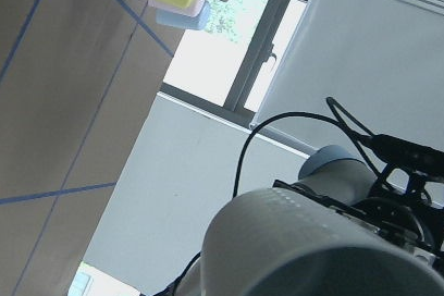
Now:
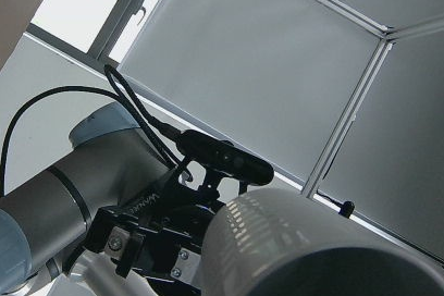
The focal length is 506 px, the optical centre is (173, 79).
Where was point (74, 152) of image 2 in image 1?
moved
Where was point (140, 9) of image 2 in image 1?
[271, 55]
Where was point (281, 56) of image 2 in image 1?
[433, 85]
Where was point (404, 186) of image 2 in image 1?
out of view
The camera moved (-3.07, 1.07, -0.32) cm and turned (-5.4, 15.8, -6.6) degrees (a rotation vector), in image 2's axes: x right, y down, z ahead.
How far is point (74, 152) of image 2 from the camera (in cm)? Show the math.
Same point in image 1: it moved, so can't triangulate
Depth ~ 59.2 cm
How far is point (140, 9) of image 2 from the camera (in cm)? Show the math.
Same point in image 1: (271, 55)
Lens distortion: small
Corrected for the turn = (271, 55) rotated by (5.4, -15.8, 6.6) degrees = (135, 11)
Disparity in x = 135 - 140 = -5 px, too small to triangulate
Depth ~ 291.2 cm
